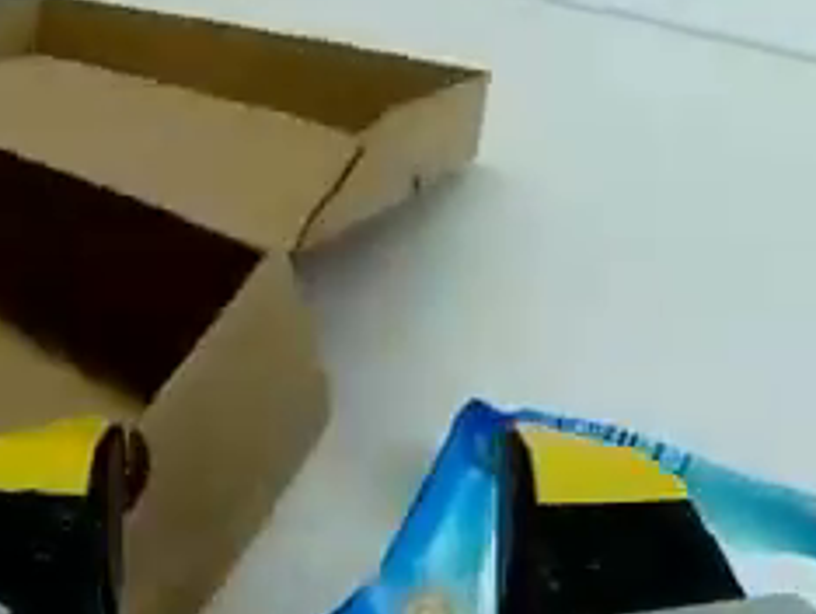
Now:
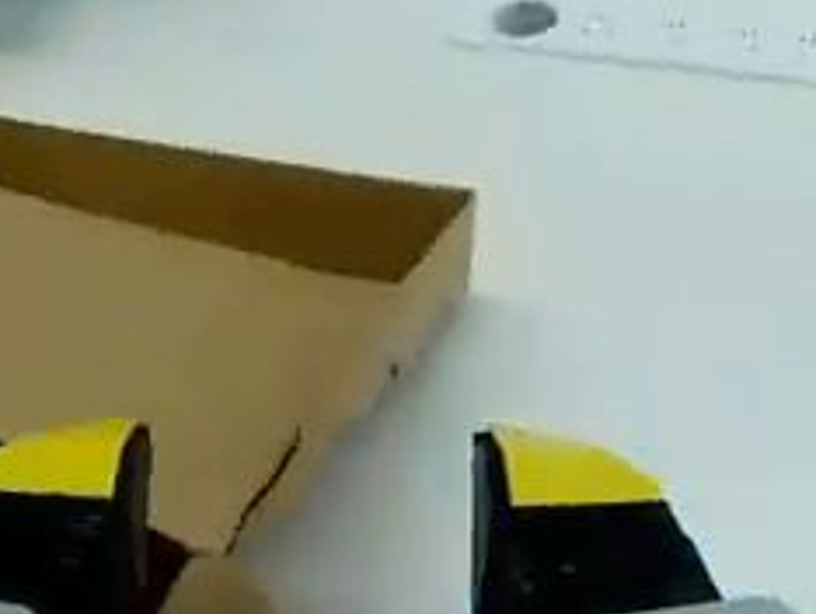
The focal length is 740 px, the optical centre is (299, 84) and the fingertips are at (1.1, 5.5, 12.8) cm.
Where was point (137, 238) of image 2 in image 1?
[202, 105]
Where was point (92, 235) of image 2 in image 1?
[162, 100]
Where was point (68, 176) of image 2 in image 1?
[139, 51]
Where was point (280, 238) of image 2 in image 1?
[320, 102]
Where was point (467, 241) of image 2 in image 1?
[479, 114]
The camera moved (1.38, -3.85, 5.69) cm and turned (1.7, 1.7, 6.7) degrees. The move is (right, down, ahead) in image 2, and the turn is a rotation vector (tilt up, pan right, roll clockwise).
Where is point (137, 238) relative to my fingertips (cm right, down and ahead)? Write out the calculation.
Same point in image 1: (202, 105)
Lens distortion: small
With the camera's turn undone = (202, 105) rotated by (-1.7, -1.7, -6.7) degrees = (184, 140)
Shift in y = 140 − 238 = -98 px
Pixels from centre = 140 − 84 = 56 px
Depth = (focal length × move down − pixels from centre × move ahead) ÷ shift = (740 × (-3.85) − 56 × 5.69) ÷ (-98) = (-2849 − 318.64) ÷ (-98) = -3167.64 ÷ (-98) = 32.3 cm
Right of the camera ≈ -7.3 cm
Down from the camera ≈ 6.9 cm
Offset = (right, down, depth) − fingertips = (-7.3, 6.9, 32.3) − (1.1, 5.5, 12.8) = (-8.4, 1.4, 19.5) cm
Between the fingers? no
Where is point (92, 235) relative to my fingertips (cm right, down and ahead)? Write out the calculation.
Same point in image 1: (162, 100)
Lens distortion: small
With the camera's turn undone = (162, 100) rotated by (-1.7, -1.7, -6.7) degrees = (143, 139)
Shift in y = 139 − 235 = -96 px
Pixels from centre = 139 − 84 = 55 px
Depth = (focal length × move down − pixels from centre × move ahead) ÷ shift = (740 × (-3.85) − 55 × 5.69) ÷ (-96) = (-2849 − 312.95) ÷ (-96) = -3161.95 ÷ (-96) = 32.9 cm
Right of the camera ≈ -9.6 cm
Down from the camera ≈ 7.0 cm
Offset = (right, down, depth) − fingertips = (-9.6, 7.0, 32.9) − (1.1, 5.5, 12.8) = (-10.7, 1.5, 20.1) cm
Between the fingers? no
